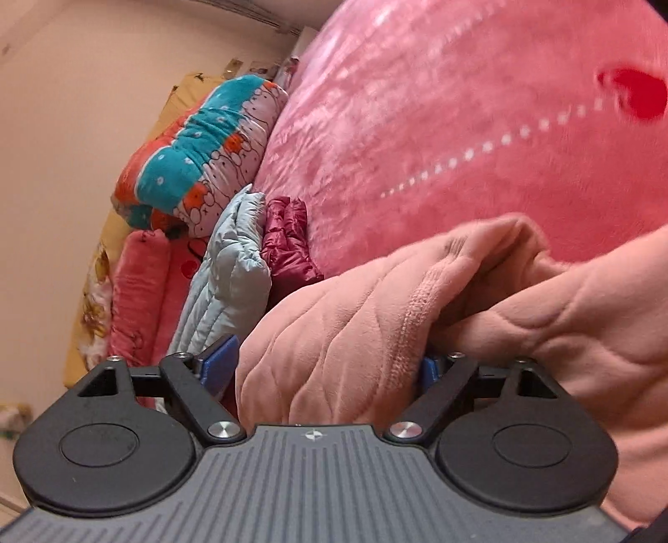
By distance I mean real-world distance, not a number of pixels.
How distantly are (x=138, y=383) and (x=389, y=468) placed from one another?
0.07 m

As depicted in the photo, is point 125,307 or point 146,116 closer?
point 125,307

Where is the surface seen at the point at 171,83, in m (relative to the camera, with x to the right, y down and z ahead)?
(-0.954, -1.158, 1.444)

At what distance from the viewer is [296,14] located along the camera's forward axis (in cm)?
170.1

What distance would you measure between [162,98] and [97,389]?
193.3 cm

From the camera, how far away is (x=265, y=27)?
1.83 meters

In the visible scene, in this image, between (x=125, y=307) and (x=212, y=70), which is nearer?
(x=125, y=307)

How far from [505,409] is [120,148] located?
180.0 cm

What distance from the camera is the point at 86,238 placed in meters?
1.13

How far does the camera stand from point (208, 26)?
1587mm

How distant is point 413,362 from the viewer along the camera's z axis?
0.307ft

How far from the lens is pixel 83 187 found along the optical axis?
3.747ft

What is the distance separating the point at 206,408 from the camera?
6.6 cm

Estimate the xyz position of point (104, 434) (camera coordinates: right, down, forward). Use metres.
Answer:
(-0.049, 0.035, 0.047)

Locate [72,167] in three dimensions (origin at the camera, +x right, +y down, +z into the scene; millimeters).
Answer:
(-1313, -551, 1112)

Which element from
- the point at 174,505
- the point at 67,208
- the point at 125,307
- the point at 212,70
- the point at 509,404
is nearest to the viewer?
the point at 174,505

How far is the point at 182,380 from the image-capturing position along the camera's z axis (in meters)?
0.08

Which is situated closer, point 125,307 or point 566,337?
point 566,337

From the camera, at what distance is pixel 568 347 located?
0.08m

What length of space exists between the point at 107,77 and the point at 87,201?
84.1cm

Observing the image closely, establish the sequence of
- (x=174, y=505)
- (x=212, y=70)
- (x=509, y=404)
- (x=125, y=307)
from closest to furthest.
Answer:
(x=174, y=505), (x=509, y=404), (x=125, y=307), (x=212, y=70)

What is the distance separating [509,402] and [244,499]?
6.3 cm

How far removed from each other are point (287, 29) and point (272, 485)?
105.17 inches
